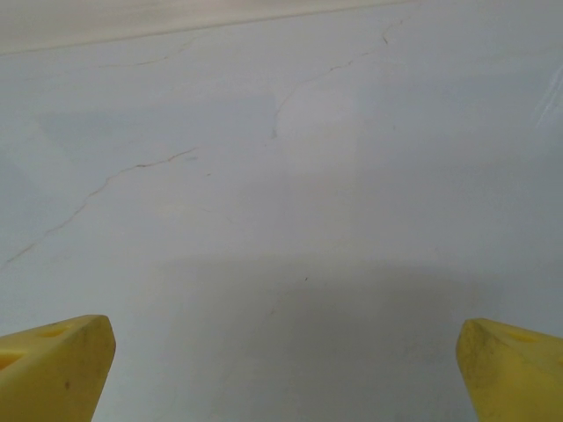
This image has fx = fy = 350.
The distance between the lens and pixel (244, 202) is 23 cm.
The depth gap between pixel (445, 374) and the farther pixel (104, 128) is 16 cm.
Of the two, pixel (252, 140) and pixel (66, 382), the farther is pixel (252, 140).
